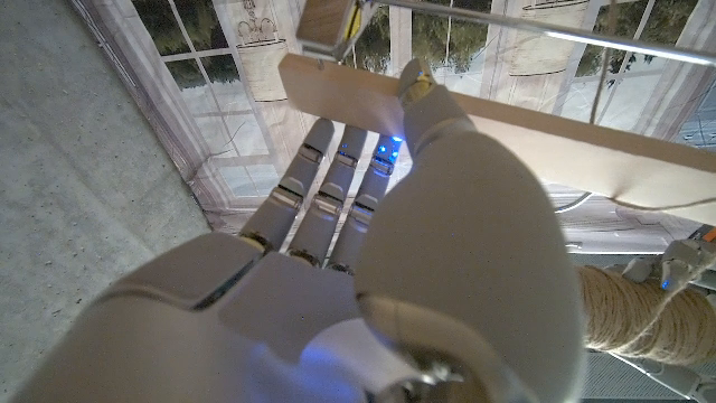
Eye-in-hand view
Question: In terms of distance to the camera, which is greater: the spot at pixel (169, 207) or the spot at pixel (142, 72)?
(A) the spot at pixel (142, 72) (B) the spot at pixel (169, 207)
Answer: (B)

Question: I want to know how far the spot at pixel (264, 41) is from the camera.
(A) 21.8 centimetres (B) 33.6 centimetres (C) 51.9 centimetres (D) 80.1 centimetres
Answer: (C)

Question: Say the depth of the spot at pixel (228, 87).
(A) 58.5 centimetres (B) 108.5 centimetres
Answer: (A)

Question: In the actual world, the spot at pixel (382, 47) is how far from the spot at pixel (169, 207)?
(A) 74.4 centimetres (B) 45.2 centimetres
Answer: (A)

